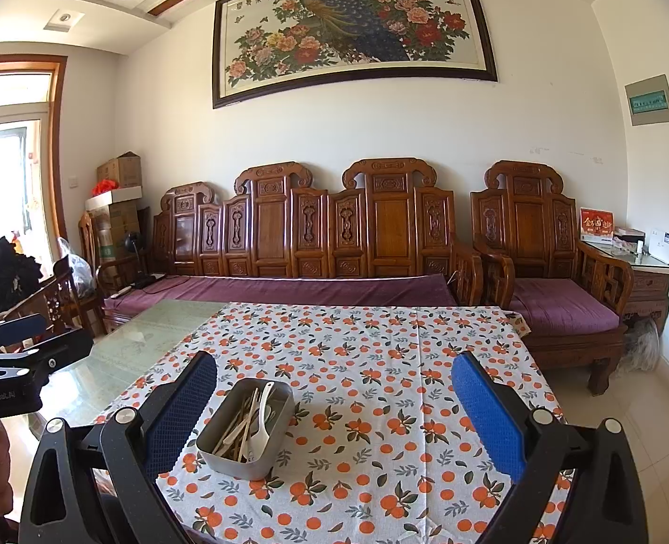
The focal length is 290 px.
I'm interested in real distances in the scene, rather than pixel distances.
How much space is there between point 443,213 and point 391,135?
1.702 feet

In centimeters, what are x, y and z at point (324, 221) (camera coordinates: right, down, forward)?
(-5.6, -28.5, 162.6)

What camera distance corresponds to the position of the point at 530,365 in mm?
561

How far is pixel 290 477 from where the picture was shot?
0.374 meters

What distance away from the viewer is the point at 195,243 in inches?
73.11

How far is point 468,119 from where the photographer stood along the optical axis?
1.347 m

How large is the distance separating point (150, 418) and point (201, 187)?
6.653ft

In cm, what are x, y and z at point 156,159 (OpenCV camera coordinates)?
(-139.6, -88.3, 185.9)

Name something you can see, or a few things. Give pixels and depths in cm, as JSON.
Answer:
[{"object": "tray", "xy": [232, 452], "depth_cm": 40.6}]

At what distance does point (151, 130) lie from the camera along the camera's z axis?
1.799 m

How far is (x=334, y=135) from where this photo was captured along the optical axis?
1.555 m

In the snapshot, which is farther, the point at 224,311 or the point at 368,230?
the point at 368,230

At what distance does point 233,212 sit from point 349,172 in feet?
2.545

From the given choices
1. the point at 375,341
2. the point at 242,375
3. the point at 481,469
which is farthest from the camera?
the point at 375,341

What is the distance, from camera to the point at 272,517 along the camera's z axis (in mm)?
298

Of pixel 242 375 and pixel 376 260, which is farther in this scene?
pixel 376 260

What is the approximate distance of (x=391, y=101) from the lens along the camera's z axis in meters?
1.424

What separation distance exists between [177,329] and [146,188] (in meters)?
1.718
